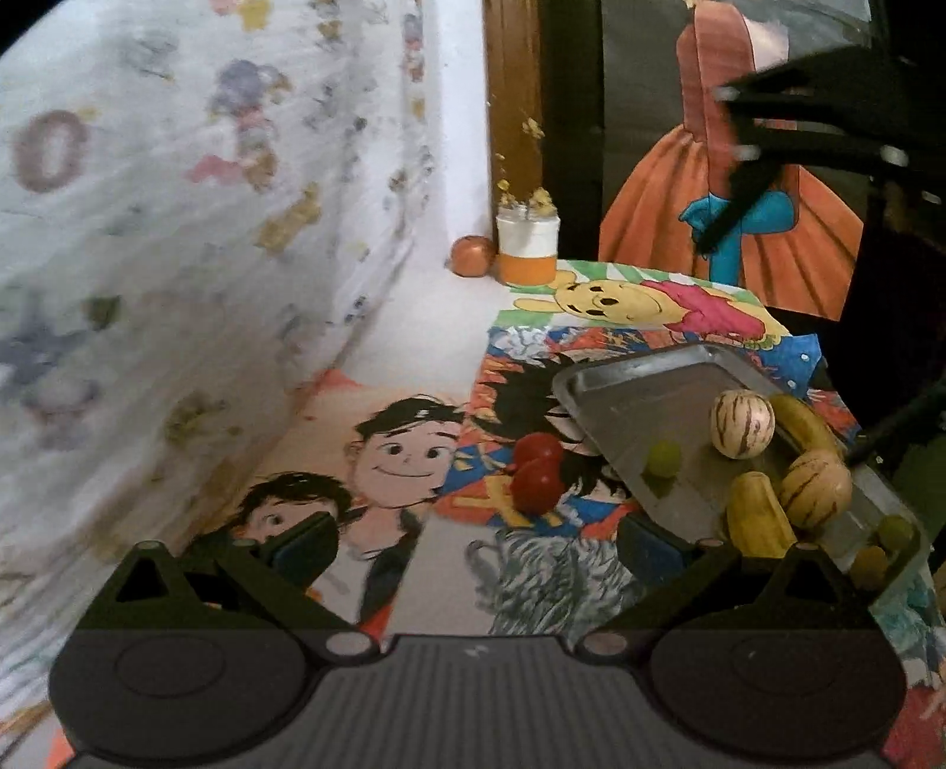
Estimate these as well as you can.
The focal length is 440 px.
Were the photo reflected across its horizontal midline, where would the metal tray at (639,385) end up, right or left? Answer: Right
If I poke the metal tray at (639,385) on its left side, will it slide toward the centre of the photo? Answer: No
